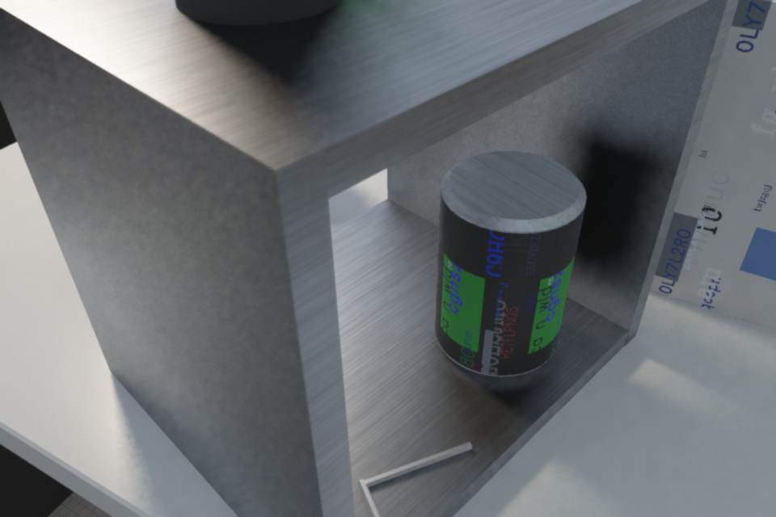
Operator: How far apart are the hex key near (402, 471) and the can near (505, 259) in real space, point to point?
(1) 5.5 centimeters
(2) 11.7 centimeters
(3) 2.6 centimeters
Robot: 2
Operator: I want the one farther from the camera, the spot at (91, 340) or the spot at (97, 295).
(1) the spot at (97, 295)
(2) the spot at (91, 340)
Robot: 2
Operator: What is the distance between the camera and the can near (505, 259)?
(1) 51.5 centimeters
(2) 32.6 centimeters
(3) 81.3 centimeters
Robot: 2
Operator: Depth to the spot at (533, 70), please.
(1) 11.2 centimeters
(2) 20.2 centimeters
Robot: 2
